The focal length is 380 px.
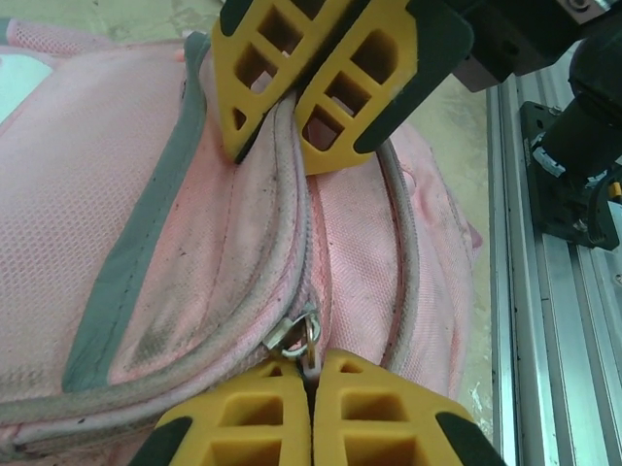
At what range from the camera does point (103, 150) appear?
0.382 ft

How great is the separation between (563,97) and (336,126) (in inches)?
20.14

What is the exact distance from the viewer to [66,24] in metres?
0.39

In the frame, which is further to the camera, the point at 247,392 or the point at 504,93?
the point at 504,93

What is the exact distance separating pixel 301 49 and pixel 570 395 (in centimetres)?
26.5

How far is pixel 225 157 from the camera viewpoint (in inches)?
4.30

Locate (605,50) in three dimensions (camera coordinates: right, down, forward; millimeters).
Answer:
(216, -132, 273)

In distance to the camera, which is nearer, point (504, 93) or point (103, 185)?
point (103, 185)

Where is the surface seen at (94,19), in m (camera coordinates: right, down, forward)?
(-0.229, -0.229, 0.405)

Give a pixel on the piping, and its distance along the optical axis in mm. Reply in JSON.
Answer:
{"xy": [292, 194], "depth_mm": 87}

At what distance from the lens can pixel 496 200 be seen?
33.7 centimetres

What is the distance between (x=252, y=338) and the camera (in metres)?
0.08

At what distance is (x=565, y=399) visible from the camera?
23.4 centimetres

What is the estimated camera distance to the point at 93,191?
0.11m

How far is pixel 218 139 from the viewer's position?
4.44 inches

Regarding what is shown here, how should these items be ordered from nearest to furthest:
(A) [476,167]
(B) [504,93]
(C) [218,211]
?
(C) [218,211]
(A) [476,167]
(B) [504,93]

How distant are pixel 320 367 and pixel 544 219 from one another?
0.31 m

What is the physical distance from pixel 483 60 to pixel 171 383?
0.352ft
